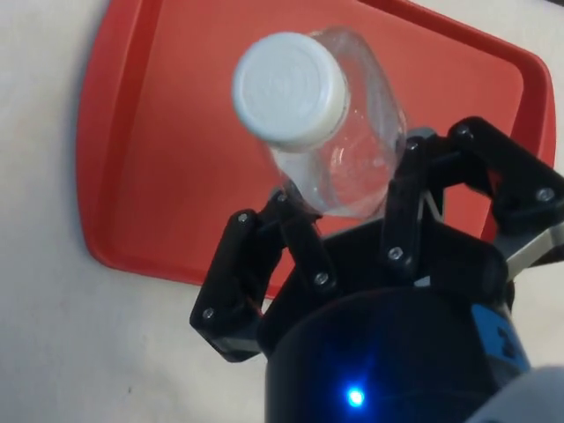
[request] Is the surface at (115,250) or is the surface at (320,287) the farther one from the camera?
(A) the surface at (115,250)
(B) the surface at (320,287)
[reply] A
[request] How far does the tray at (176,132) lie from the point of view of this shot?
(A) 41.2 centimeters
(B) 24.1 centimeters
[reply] A
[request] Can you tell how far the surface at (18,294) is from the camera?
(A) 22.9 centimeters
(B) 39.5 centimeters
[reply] B
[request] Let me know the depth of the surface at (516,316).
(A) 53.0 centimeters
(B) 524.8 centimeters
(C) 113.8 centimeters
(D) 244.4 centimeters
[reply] A
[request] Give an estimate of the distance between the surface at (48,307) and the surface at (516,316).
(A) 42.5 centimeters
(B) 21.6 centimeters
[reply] A
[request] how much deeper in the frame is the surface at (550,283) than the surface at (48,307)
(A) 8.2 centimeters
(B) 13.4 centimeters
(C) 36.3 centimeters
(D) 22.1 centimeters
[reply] B
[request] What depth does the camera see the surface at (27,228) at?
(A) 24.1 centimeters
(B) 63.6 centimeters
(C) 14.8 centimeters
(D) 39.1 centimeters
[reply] D
